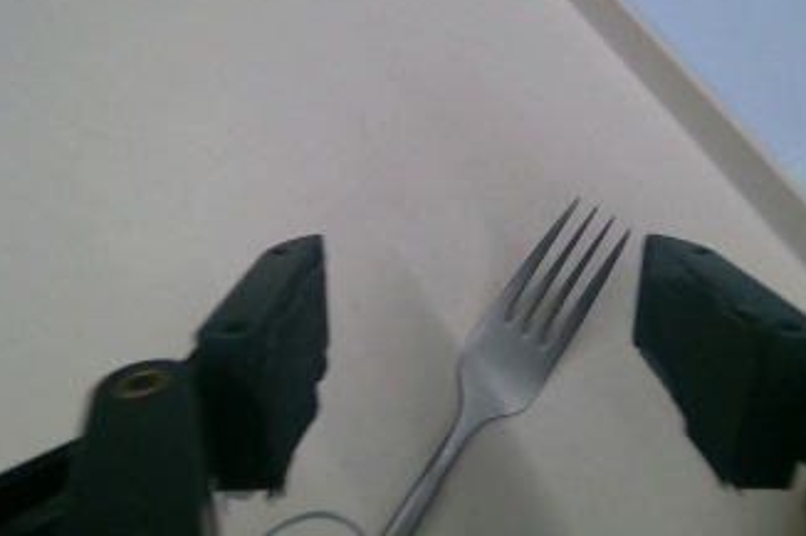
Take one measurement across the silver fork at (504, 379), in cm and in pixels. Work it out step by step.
True span ~ 2.3 cm
Edge pixels: (463, 353), (532, 397)
Apparent span = sqrt((532 - 463)**2 + (397 - 353)**2) = 82 px
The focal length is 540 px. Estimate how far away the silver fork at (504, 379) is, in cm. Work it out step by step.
Depth = focal length * true span / apparent span = 540 * 2.3 / 82 = 15.1 cm
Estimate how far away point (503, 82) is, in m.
0.190
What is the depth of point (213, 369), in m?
0.069
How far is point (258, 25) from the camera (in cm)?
19.7
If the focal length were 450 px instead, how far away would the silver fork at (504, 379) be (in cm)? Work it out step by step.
Depth = focal length * true span / apparent span = 450 * 2.3 / 82 = 12.6 cm
